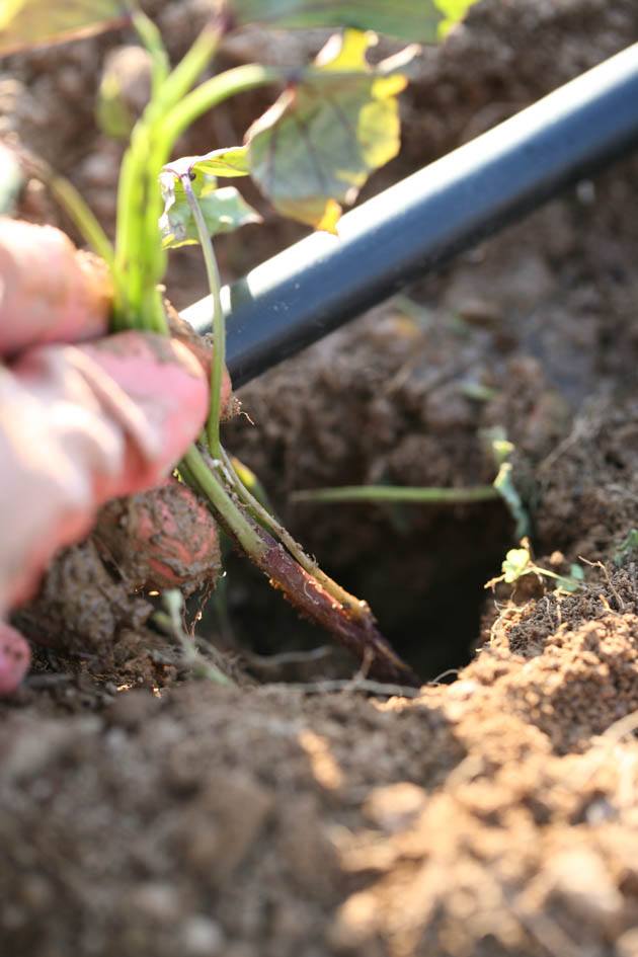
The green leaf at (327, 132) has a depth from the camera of 0.312 metres.
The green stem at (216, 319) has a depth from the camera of 0.334 metres.
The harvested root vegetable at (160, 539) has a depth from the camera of 0.330 metres.
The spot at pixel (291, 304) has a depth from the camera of 0.369 metres.
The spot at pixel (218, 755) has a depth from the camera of 0.288 metres.
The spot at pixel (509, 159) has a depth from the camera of 0.393 metres.
